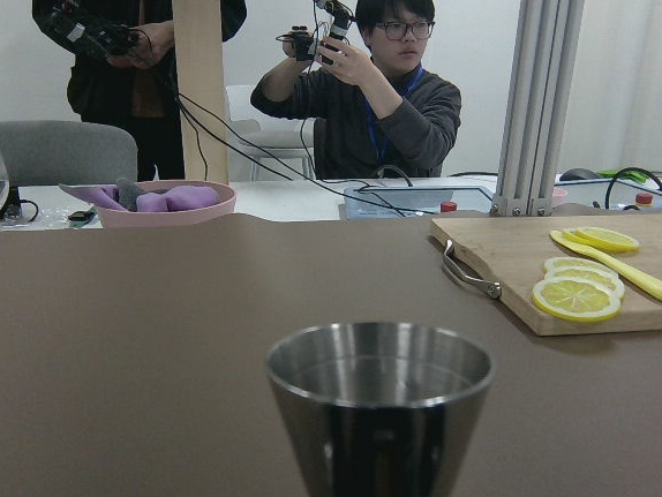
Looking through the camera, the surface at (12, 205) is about 93.6 cm away.
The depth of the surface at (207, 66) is 111.2 cm.
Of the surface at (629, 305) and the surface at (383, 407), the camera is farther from the surface at (629, 305).
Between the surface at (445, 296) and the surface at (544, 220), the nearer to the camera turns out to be the surface at (445, 296).
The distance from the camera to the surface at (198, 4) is 107.0 cm.
